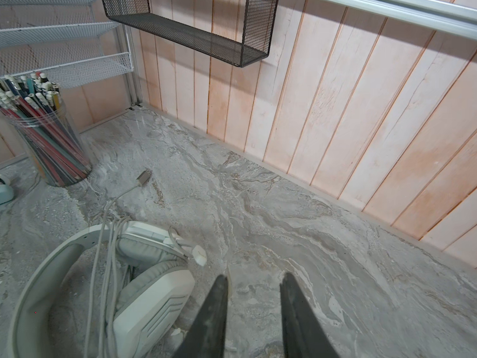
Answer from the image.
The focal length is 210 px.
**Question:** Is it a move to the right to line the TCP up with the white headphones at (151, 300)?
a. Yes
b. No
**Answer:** b. No

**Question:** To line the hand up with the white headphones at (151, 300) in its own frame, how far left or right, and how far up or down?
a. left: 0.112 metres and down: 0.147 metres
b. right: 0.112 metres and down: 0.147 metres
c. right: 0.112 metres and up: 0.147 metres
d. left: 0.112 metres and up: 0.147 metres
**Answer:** a. left: 0.112 metres and down: 0.147 metres

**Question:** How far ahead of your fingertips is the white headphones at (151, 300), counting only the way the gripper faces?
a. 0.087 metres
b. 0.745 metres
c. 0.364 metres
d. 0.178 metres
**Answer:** a. 0.087 metres

